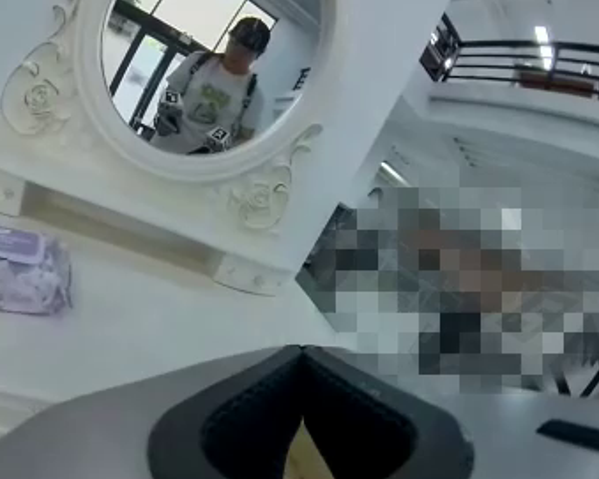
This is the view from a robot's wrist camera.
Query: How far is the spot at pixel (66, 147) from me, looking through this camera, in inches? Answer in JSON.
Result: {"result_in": 15.5}
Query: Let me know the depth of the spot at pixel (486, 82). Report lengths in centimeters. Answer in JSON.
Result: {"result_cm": 254.3}
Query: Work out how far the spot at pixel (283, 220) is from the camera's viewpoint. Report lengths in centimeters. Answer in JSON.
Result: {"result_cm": 69.5}
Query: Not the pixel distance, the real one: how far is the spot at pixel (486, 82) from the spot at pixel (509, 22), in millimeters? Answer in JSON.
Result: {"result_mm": 947}
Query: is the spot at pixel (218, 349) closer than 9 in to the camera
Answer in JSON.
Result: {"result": false}
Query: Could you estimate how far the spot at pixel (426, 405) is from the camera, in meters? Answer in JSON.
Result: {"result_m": 0.066}
